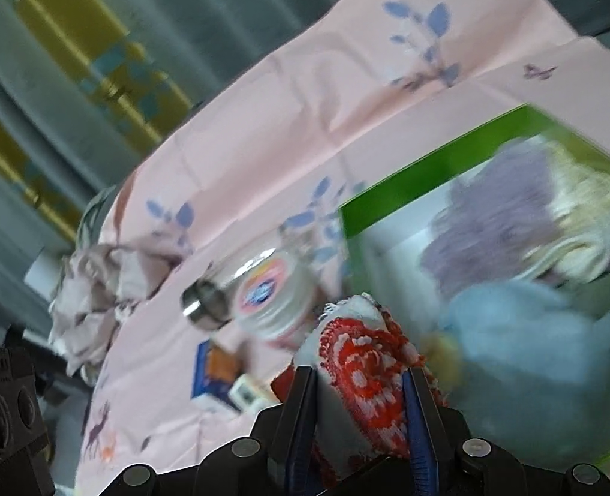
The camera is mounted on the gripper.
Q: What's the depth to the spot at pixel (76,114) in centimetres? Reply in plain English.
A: The spot at pixel (76,114) sits about 97.0 cm away.
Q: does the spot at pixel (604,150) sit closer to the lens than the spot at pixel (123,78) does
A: Yes
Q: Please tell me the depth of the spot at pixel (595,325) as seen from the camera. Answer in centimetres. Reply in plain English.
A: It's about 12.8 cm away.
